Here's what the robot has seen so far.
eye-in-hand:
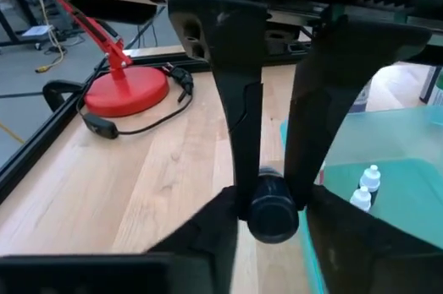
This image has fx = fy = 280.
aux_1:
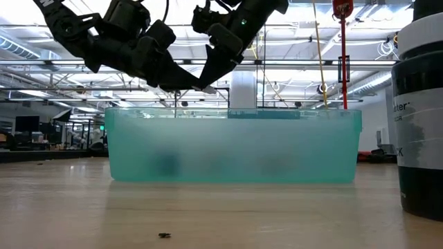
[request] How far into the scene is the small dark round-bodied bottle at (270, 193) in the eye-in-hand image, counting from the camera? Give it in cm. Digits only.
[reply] 9.9
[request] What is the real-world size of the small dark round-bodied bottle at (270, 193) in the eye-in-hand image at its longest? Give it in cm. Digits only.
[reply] 2.9
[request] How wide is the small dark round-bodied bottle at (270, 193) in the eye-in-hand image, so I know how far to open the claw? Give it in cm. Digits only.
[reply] 1.7
